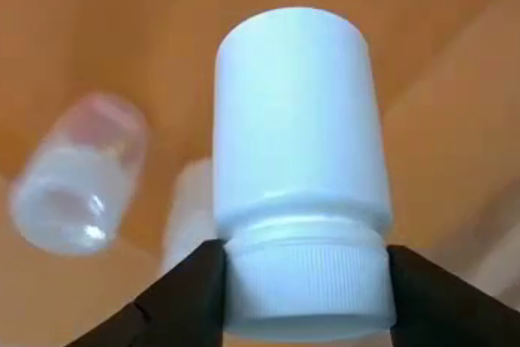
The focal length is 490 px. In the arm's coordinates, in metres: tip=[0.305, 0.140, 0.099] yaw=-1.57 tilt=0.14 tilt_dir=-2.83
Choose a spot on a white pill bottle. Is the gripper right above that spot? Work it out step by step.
White pill bottle: pixel (301, 123)
Going straight down, the gripper lands at: (312, 271)
Gap right in the picture ≈ -0.002 m
Gap up in the picture ≈ 0.032 m
Picture right, in the arm's axes = (cos(yaw), sin(yaw)) = (cos(-1.57), sin(-1.57)) = (0.001, -1.000)
Picture up, in the arm's axes = (-sin(yaw), cos(yaw)) = (1.000, 0.001)
Move = gap right * picture right + gap up * picture up = -0.002 * (0.001, -1.000) + 0.032 * (1.000, 0.001) = (0.032, 0.002) m
Target = tip + move = (0.305, 0.140) + (0.032, 0.002) = (0.337, 0.142) m
Distance to move = sqrt(0.032^2 + 0.002^2) = 0.032 m
Lined up (within 0.02 m)? 0.032 >= 0.02, so no
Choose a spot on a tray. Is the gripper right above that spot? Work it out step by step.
Tray: pixel (85, 26)
Going straight down, the gripper lands at: (312, 271)
Gap right in the picture ≈ -0.077 m
Gap up in the picture ≈ 0.036 m
Picture right, in the arm's axes = (cos(yaw), sin(yaw)) = (cos(-1.57), sin(-1.57)) = (0.001, -1.000)
Picture up, in the arm's axes = (-sin(yaw), cos(yaw)) = (1.000, 0.001)
Move = gap right * picture right + gap up * picture up = -0.077 * (0.001, -1.000) + 0.036 * (1.000, 0.001) = (0.036, 0.077) m
Target = tip + move = (0.305, 0.140) + (0.036, 0.077) = (0.341, 0.217) m
Distance to move = sqrt(0.036^2 + 0.077^2) = 0.085 m
Lined up (within 0.02 m)? 0.085 >= 0.02, so no
